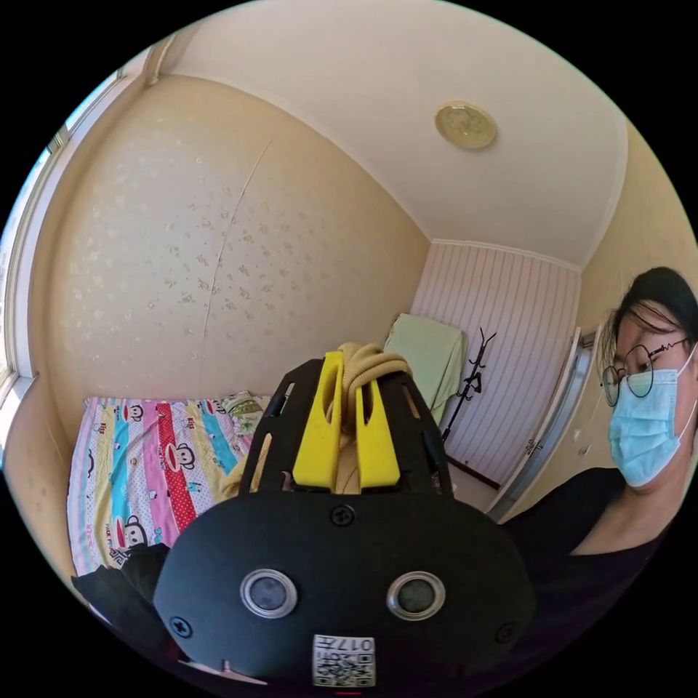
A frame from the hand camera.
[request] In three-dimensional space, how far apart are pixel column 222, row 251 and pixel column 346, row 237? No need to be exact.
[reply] 1.2 metres
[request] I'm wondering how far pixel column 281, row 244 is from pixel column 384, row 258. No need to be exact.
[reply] 1.3 metres
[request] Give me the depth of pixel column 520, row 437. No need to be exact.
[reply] 1.9 metres
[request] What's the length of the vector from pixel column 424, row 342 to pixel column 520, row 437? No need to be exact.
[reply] 1.8 metres
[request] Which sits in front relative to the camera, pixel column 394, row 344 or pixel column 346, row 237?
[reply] Pixel column 346, row 237
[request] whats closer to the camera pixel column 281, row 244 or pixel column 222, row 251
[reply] Pixel column 222, row 251
